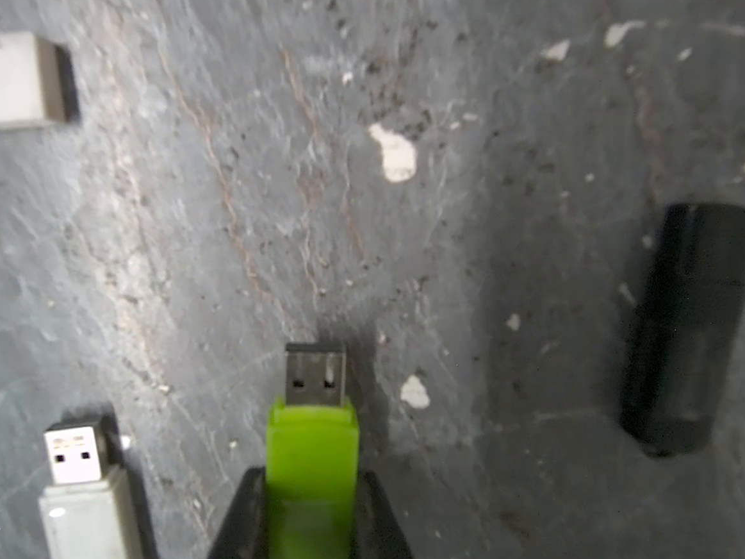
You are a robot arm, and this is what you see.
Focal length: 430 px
Let me know the length of the black drive @ <679, 324>. 5.4 centimeters.
Please report the distance between the lens and the white drive @ <84, 497>. 10.2 centimeters.
Distance of the black drive @ <679, 324> relative to the green usb drive @ <311, 459>? 8.2 centimeters.
